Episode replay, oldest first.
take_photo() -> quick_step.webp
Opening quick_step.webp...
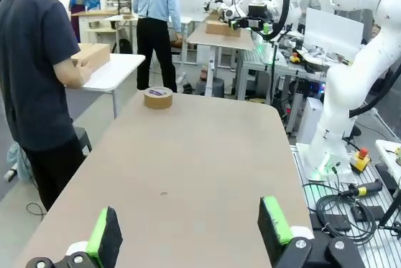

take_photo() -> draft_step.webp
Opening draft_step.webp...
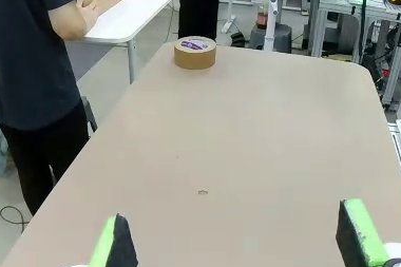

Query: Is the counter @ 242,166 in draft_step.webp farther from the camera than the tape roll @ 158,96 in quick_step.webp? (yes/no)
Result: no
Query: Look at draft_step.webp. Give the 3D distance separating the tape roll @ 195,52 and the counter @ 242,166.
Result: 15.1 inches
